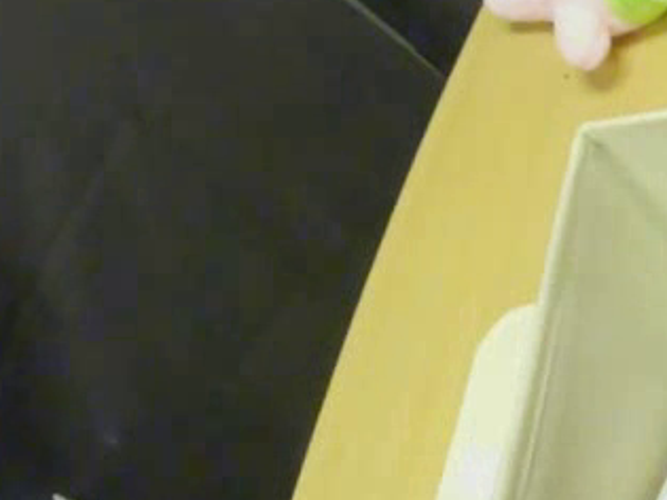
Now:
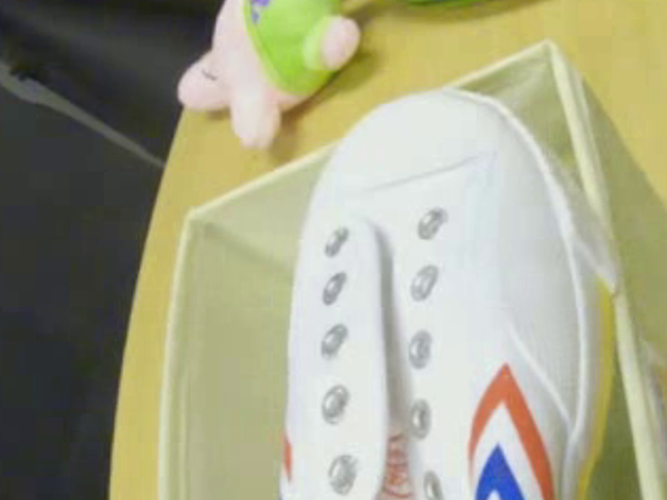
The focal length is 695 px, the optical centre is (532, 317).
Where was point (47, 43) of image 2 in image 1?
out of view
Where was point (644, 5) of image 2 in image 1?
out of view
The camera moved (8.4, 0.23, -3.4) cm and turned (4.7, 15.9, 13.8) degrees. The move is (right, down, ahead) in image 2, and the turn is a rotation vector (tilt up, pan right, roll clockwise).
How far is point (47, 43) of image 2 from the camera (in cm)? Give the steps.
Same point in image 1: out of view, so can't triangulate
Depth by eye ≈ 76.1 cm
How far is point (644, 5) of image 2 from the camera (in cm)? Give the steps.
Same point in image 1: out of view, so can't triangulate
Depth by eye ≈ 47.1 cm
